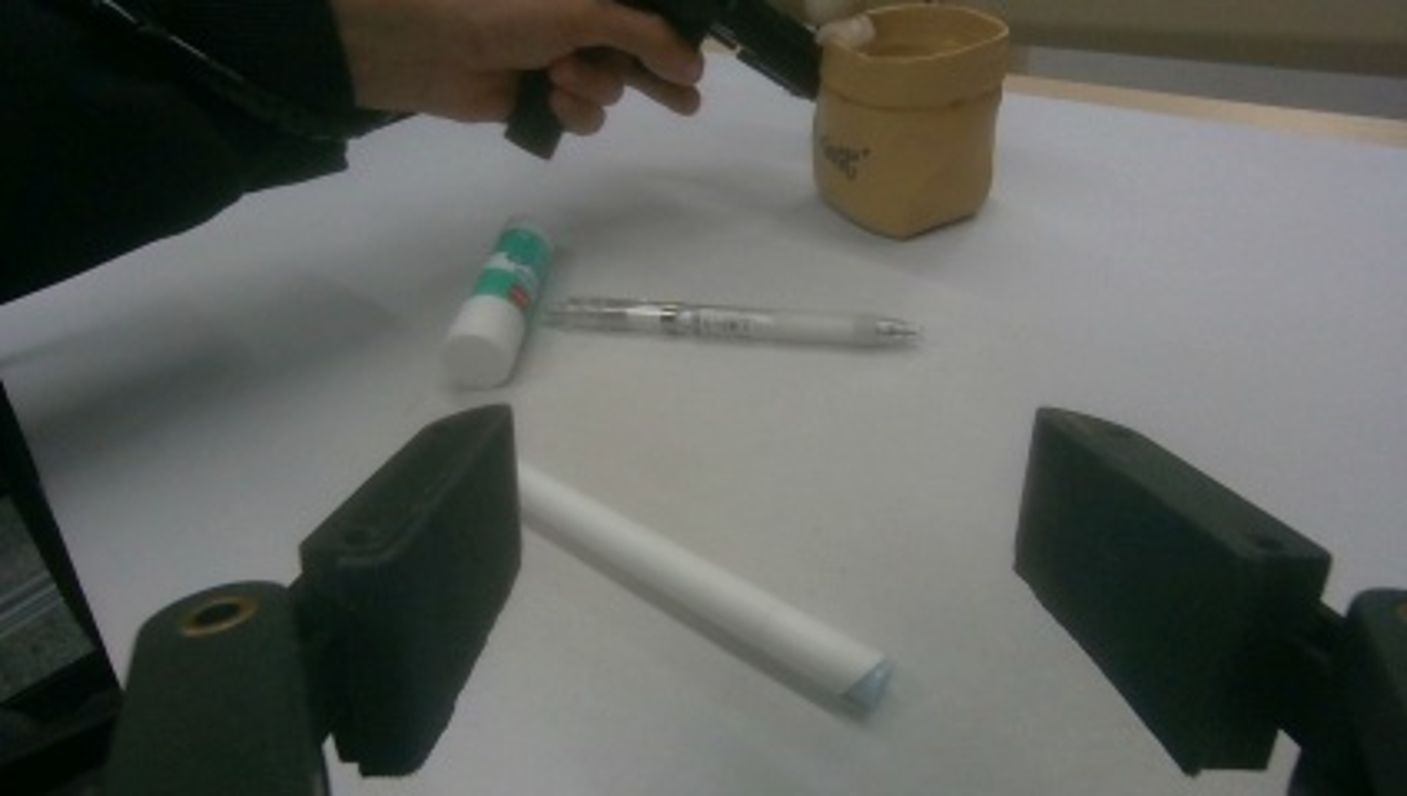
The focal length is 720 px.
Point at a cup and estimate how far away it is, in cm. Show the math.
Position in the image: (910, 87)
Edge pixels: (819, 108), (993, 131)
Size in the image = sqrt((993 - 819)**2 + (131 - 108)**2) = 176 px
Physical size ~ 7.3 cm
Depth = focal length * physical size / size in the image = 720 * 7.3 / 176 = 29.9 cm
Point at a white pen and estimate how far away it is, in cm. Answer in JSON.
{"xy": [582, 313], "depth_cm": 29.6}
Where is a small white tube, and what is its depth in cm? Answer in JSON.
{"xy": [804, 645], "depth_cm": 16.5}
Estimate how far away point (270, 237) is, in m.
0.40
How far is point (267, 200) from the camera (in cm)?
44.3
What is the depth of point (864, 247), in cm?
32.0
